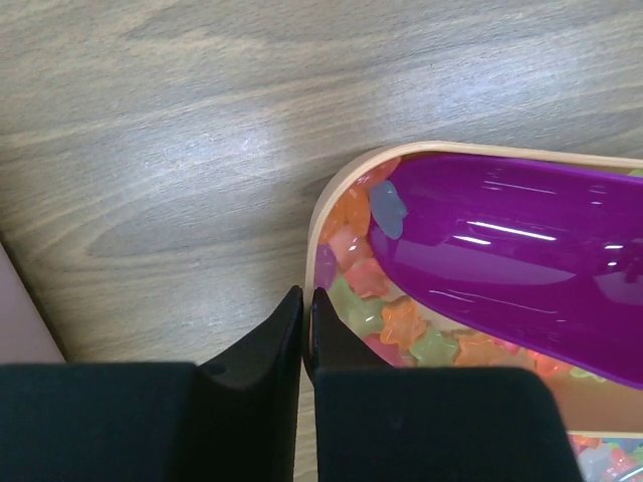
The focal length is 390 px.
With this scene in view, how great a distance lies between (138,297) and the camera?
0.572 ft

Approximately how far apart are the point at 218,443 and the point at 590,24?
0.19 meters

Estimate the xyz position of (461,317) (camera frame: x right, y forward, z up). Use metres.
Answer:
(0.058, 0.167, -0.031)

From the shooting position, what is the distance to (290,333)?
98 millimetres

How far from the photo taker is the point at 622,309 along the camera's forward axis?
0.533 ft

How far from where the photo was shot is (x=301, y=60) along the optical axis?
15.1 centimetres

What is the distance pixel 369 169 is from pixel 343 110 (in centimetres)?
2.7

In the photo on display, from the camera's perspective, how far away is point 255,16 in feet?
0.48

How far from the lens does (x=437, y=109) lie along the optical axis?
158 mm

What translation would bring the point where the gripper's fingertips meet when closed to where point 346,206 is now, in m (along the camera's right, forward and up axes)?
(0.015, 0.008, 0.034)

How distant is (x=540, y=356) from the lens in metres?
0.18

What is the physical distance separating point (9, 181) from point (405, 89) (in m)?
0.17

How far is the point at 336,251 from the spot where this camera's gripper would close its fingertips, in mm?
22

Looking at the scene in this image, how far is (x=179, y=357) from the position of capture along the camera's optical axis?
0.601ft

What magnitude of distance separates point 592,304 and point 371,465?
17.3 cm

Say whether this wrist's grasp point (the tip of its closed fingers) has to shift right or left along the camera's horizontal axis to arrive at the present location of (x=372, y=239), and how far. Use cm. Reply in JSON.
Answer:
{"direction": "right", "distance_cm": 2.6}

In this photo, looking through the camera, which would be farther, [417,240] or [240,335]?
[240,335]

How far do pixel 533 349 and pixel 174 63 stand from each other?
0.19m

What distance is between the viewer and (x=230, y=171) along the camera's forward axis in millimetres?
161

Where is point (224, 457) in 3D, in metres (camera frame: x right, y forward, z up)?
(-0.012, 0.046, -0.025)

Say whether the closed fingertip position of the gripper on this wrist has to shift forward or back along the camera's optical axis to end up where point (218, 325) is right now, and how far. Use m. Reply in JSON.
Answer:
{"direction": "forward", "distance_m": 0.030}

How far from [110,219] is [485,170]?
0.16m

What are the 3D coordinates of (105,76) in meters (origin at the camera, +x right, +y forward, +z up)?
(-0.084, 0.150, 0.065)

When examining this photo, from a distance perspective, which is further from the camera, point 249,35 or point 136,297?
point 136,297
